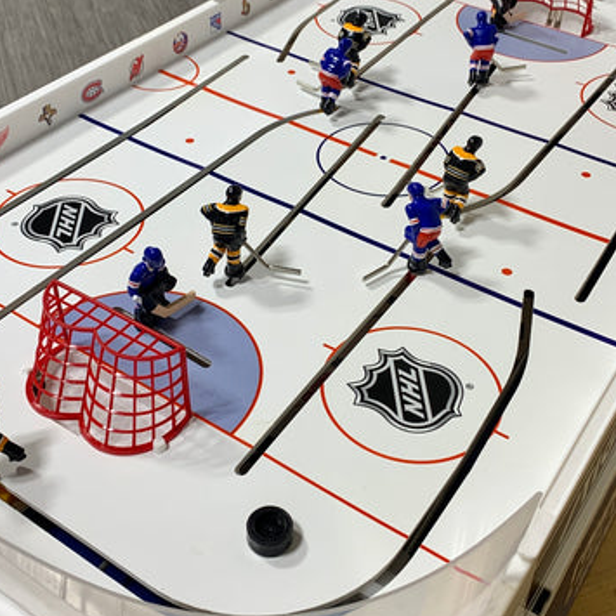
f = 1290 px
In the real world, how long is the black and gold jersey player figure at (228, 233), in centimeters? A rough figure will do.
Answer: ~6 centimeters.
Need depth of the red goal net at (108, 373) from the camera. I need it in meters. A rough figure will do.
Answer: ~0.71 meters.
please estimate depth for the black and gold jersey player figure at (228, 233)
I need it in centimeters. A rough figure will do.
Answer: ~74 centimeters.
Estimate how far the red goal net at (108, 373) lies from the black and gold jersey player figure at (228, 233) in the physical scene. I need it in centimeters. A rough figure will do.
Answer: ~10 centimeters.
